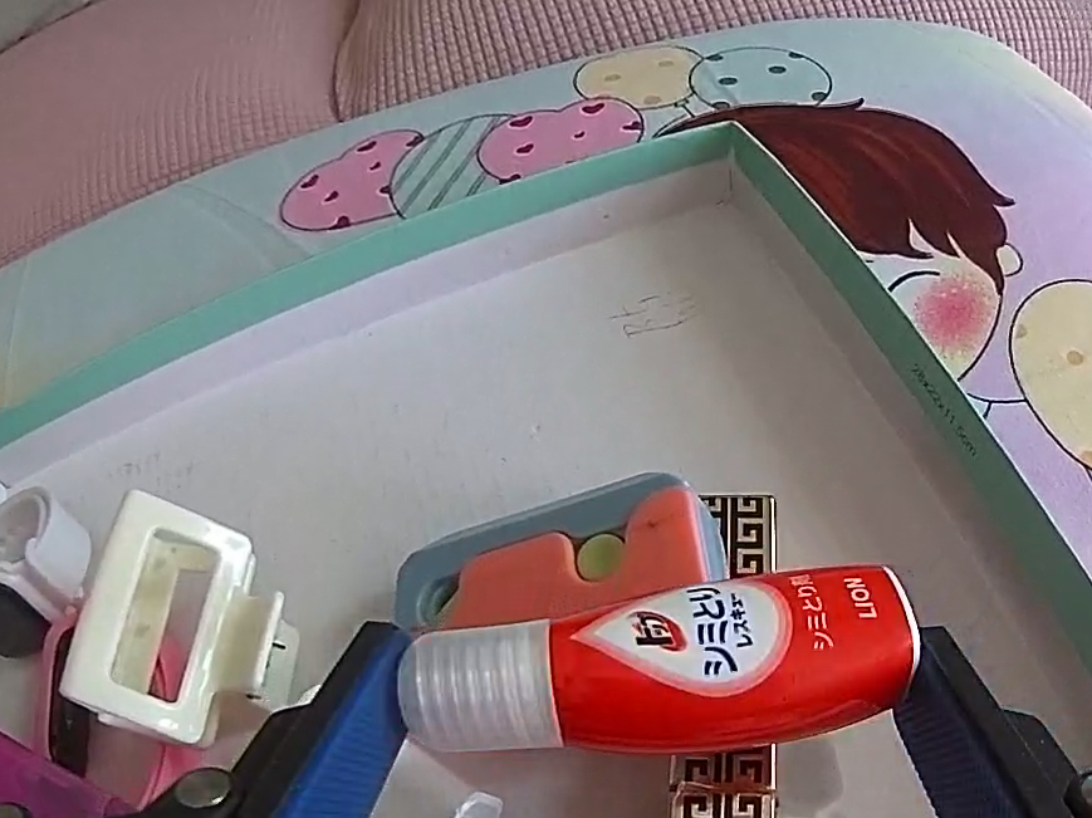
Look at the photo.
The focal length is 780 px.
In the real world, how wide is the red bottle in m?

0.022 m

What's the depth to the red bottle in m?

0.101 m

